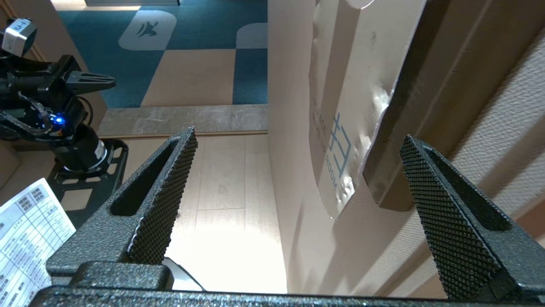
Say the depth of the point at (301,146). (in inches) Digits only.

19

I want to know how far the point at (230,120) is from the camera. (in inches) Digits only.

61

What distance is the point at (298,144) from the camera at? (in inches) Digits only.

20

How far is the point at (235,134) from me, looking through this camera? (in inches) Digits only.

58

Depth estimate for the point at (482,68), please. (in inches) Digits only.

4

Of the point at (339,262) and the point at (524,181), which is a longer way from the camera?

point at (339,262)

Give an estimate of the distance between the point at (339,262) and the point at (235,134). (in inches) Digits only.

48

